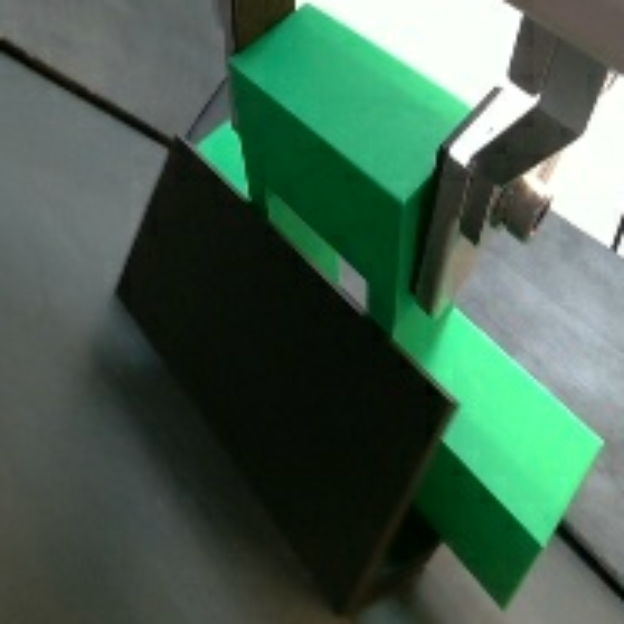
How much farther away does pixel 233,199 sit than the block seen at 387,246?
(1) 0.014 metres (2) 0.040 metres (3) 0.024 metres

2

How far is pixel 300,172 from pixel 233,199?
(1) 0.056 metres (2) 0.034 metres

2

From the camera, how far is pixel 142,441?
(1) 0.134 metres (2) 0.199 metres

1

